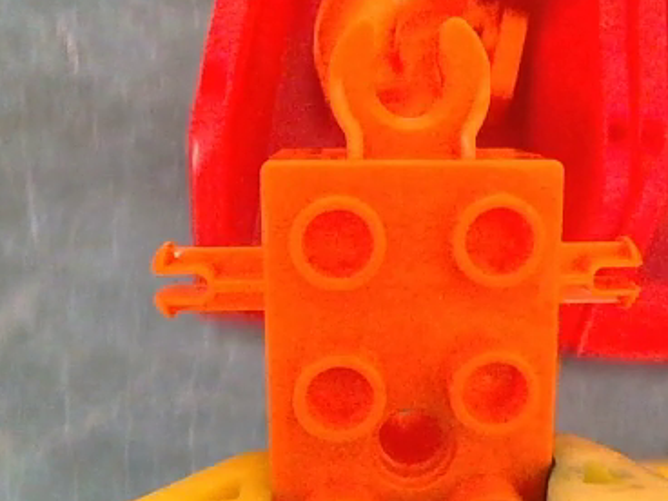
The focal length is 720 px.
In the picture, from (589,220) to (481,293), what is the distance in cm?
13.9

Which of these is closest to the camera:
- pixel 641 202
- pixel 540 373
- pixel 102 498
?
pixel 540 373

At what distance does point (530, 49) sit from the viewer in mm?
275

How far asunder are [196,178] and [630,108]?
0.405ft

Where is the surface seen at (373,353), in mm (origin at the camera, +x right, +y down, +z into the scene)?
(4, 11, 76)

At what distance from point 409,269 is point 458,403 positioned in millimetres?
15

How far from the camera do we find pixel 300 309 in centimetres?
7.6

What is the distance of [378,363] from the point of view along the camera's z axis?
76mm

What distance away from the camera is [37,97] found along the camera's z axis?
10.75 inches

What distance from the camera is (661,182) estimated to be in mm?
190

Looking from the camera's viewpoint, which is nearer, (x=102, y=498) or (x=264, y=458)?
(x=264, y=458)

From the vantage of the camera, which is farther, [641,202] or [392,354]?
[641,202]

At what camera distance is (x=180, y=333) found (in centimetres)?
25.5

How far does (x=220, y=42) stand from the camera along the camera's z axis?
0.642 feet

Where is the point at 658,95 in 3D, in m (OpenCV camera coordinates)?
(0.093, -0.045, 0.195)

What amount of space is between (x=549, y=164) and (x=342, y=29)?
205mm

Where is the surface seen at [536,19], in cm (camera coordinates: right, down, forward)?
(8.1, -9.3, 27.6)

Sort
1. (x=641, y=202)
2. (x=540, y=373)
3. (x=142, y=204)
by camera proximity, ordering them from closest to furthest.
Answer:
(x=540, y=373), (x=641, y=202), (x=142, y=204)

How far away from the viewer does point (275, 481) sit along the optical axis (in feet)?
0.26

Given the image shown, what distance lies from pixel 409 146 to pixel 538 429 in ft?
0.11

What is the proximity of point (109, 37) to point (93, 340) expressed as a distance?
115 mm

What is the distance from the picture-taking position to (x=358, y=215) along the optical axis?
0.07m

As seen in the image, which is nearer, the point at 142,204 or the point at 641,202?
the point at 641,202
